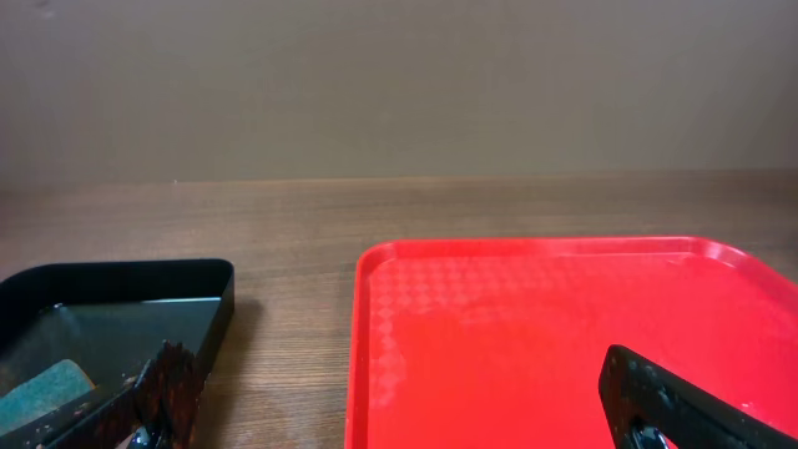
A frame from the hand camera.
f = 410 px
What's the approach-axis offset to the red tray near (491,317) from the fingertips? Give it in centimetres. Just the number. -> 21.4
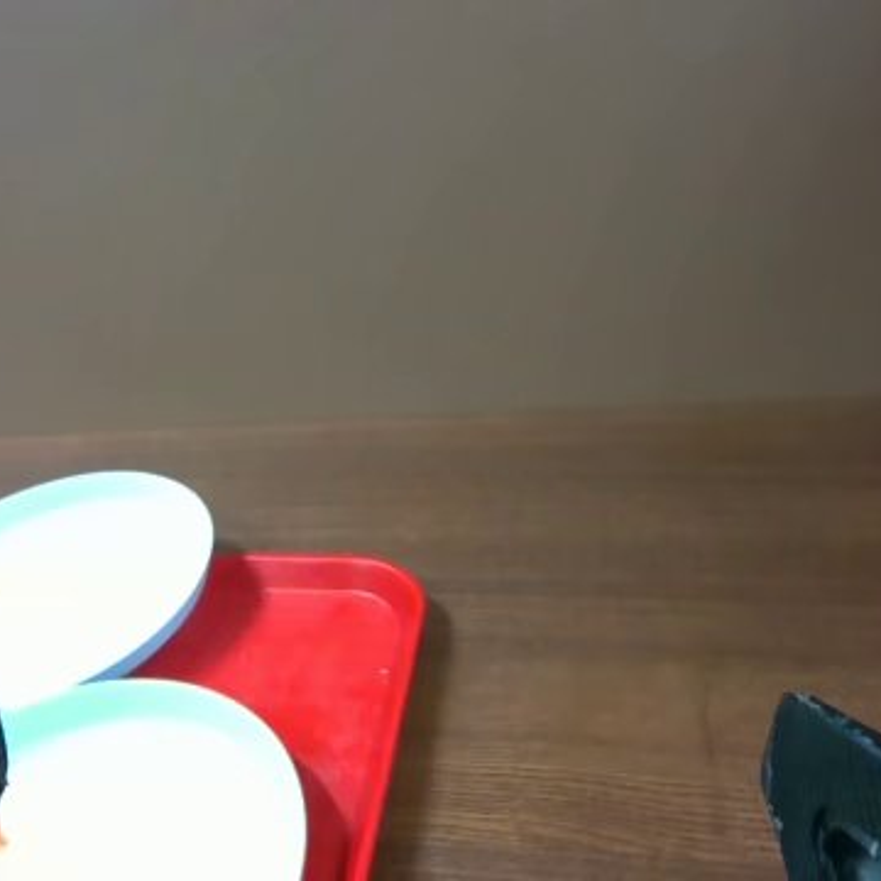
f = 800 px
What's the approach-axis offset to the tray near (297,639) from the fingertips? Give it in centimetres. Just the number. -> 24.9
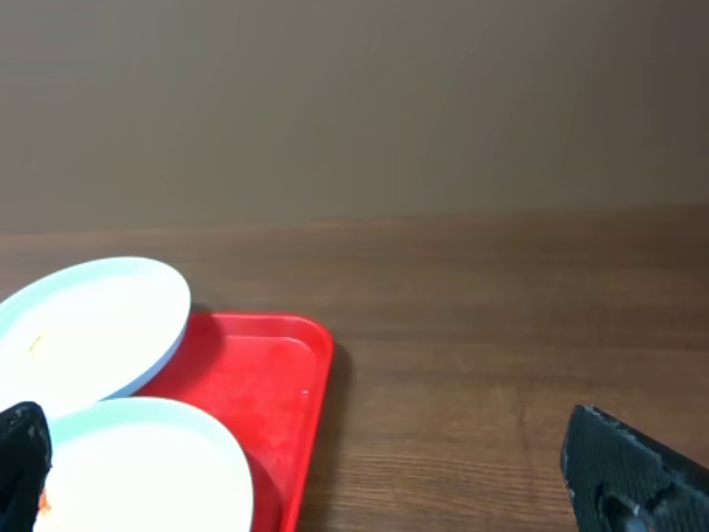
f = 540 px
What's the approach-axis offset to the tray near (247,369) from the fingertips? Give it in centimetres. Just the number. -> 25.0
